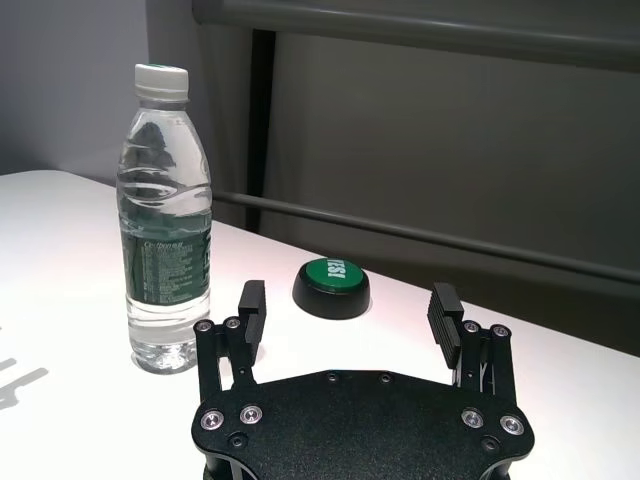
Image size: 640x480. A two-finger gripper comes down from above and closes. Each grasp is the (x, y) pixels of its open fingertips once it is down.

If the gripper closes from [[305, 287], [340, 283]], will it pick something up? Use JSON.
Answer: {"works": false, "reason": "too_narrow"}

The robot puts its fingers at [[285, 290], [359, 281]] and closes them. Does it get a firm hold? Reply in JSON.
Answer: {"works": true}

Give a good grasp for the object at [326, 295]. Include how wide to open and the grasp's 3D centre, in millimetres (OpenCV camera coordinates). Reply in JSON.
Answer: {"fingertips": [[289, 287], [373, 300]], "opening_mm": 90, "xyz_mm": [9, 54, 420]}

